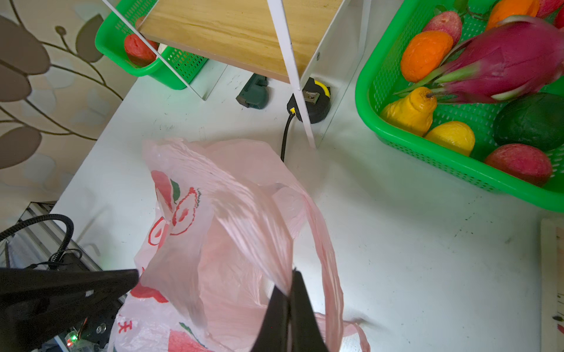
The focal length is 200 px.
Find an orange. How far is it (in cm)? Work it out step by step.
Pixel: (429, 47)
Opposite edges: (409, 43), (439, 65)
Span in pixels = √((439 − 409)² + (65 − 43)²) = 37 px
Real span ≈ 5.2 cm
Depth = focal length × real span ÷ span in pixels = 200 × 5.2 ÷ 37 = 28.1 cm
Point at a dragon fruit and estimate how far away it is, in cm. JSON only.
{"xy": [510, 60], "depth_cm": 23.0}
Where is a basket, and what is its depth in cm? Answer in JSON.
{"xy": [189, 62], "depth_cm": 44.0}
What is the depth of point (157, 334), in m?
0.209
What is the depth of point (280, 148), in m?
0.363
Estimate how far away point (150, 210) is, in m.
0.396
